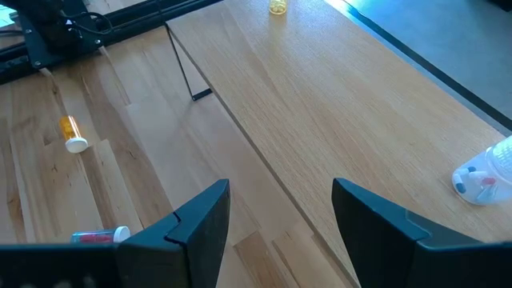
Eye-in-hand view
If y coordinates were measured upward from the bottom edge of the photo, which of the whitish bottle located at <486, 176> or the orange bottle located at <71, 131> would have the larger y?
the orange bottle

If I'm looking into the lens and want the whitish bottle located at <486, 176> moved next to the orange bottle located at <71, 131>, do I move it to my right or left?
right

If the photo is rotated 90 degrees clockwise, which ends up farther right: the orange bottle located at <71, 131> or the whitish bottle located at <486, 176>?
the orange bottle

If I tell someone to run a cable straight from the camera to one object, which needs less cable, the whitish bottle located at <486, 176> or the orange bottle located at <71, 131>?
the whitish bottle

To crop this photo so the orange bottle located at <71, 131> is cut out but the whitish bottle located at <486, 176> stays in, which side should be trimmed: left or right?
left

